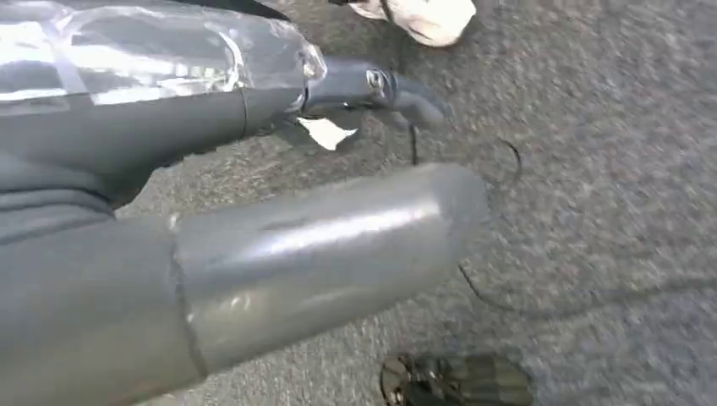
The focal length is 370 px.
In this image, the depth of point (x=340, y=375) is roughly 0.57 m.
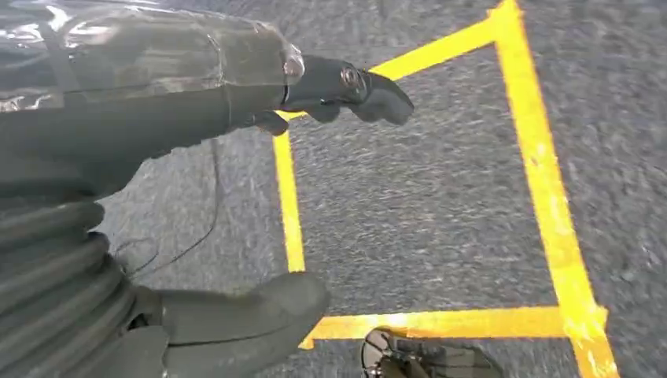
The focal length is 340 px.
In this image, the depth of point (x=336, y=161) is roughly 0.52 m.
